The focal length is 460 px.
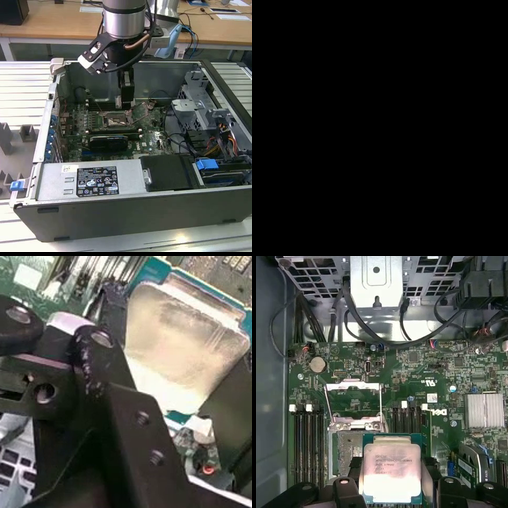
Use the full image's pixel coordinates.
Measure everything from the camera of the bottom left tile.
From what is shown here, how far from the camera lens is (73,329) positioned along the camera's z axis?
12.0 centimetres

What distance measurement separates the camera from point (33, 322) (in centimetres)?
10.5

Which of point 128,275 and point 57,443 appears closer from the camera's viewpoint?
point 57,443

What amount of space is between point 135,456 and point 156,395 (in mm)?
84

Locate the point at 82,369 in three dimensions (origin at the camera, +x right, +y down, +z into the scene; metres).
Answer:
(-0.009, -0.003, 0.101)

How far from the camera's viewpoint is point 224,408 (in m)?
0.147

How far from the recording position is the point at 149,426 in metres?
0.086

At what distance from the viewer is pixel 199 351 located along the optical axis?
5.81 inches

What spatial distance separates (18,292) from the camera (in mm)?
262

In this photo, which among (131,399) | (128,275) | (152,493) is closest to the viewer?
(152,493)

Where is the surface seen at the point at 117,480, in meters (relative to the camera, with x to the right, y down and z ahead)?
(-0.001, 0.016, 0.074)

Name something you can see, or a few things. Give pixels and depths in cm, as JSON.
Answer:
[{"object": "chip", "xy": [185, 340], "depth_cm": 14.5}]

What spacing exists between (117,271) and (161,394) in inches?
4.35

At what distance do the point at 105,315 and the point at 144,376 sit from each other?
0.033 meters

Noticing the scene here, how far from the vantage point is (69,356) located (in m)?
0.111

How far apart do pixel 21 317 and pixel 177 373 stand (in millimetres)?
64

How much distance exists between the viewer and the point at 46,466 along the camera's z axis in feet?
0.334
